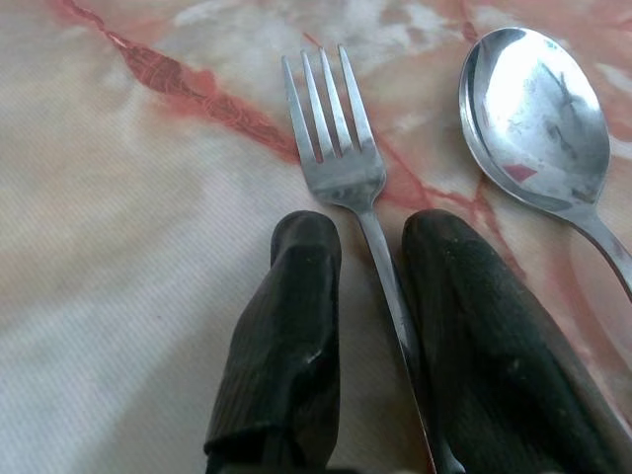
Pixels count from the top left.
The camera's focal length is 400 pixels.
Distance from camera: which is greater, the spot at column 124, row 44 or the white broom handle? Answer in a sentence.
The camera can't see the white broom handle from here.

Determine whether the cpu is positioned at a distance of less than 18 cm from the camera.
I can't spot any cpu.

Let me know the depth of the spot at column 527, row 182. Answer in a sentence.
I'd say 11.3 cm.

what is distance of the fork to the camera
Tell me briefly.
Estimated at 12.4 cm.

